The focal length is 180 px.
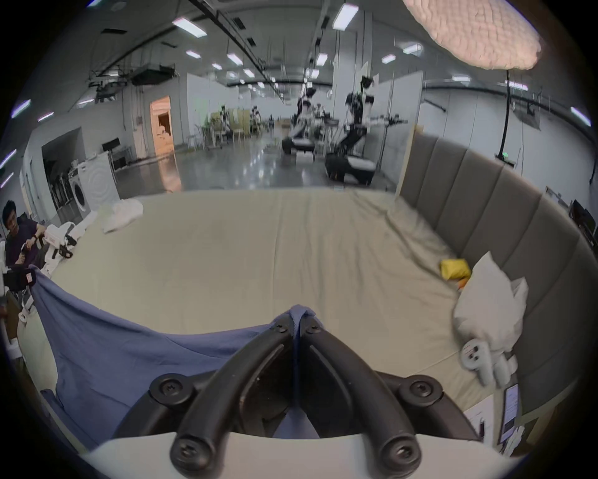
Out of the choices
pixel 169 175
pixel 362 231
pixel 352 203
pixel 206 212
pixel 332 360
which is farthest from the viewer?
pixel 169 175

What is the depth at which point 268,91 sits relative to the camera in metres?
4.655

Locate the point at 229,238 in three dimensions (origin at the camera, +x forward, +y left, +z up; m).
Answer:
(0.481, 0.201, 0.004)

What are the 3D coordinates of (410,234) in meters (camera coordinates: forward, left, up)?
(0.528, -0.380, 0.019)

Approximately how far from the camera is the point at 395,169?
7.661 ft

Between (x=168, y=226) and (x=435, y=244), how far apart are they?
36.64 inches

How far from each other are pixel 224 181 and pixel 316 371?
268.9cm

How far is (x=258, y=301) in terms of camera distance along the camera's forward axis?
13.05 inches

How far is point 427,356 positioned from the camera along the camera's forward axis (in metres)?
0.231

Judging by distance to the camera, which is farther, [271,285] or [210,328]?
[271,285]

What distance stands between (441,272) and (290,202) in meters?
0.569

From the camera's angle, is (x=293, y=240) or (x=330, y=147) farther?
(x=330, y=147)

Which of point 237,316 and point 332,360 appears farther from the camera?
point 237,316

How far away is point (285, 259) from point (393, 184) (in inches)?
103.14

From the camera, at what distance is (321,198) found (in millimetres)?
714

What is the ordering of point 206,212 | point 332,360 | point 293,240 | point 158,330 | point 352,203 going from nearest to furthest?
point 332,360 < point 158,330 < point 293,240 < point 206,212 < point 352,203

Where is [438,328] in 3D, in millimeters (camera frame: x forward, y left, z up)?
(273, -301, -193)

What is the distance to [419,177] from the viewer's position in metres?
0.634

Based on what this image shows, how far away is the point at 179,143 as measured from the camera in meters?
4.849

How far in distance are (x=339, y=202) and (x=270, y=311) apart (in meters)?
0.520

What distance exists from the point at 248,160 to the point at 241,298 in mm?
3532

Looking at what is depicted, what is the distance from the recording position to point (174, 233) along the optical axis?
19.11 inches

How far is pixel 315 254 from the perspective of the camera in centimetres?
44.7
